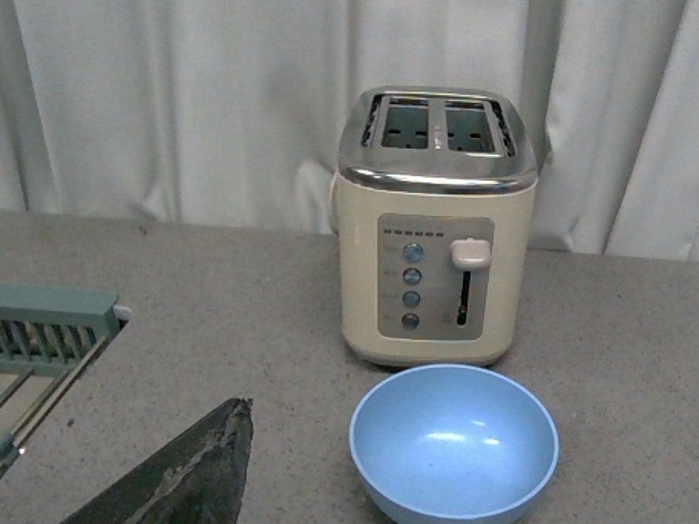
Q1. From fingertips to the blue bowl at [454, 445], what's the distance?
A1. about 0.36m

